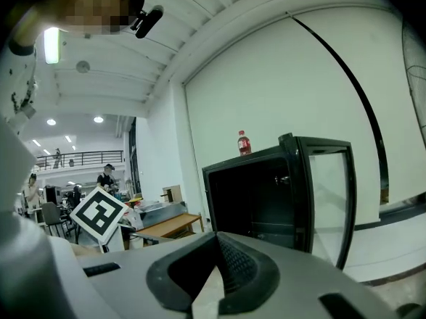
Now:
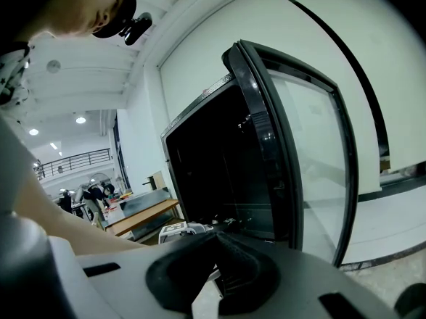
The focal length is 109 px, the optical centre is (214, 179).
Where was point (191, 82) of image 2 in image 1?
[217, 106]
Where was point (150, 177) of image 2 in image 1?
[168, 190]
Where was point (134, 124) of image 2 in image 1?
[155, 135]
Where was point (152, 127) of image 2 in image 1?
[174, 142]
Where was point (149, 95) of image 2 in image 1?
[174, 111]
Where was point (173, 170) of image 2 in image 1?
[212, 200]
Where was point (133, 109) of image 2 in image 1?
[155, 120]
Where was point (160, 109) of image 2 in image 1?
[183, 126]
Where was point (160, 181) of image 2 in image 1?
[178, 195]
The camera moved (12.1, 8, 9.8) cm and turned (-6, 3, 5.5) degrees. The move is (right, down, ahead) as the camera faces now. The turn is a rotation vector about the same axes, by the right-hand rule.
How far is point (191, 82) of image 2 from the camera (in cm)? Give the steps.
In image 1: (217, 106)
Lens distortion: too large to triangulate
Depth ~ 86.5 cm
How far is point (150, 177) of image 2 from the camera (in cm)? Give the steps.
In image 1: (168, 190)
Lens distortion: too large to triangulate
Depth ~ 123.7 cm
